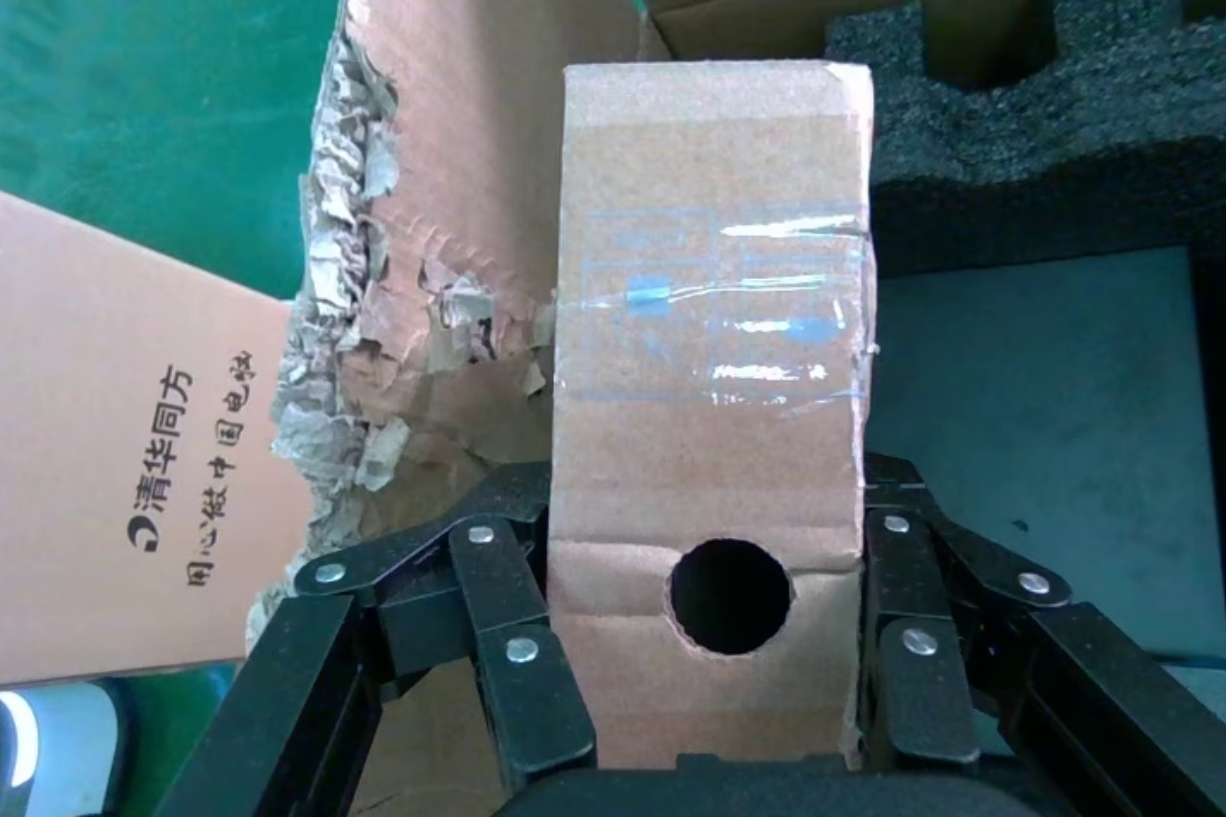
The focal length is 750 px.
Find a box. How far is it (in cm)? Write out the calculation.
Location: (128, 516)
Edges: (128, 243), (128, 669)
Apparent span = 669 − 243 = 426 px
True span ≈ 43.8 cm
Distance = focal length × true span ÷ apparent span = 750 × 43.8 ÷ 426 = 77.1 cm
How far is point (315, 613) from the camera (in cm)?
10.3
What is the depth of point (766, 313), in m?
0.122
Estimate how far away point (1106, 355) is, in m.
0.290
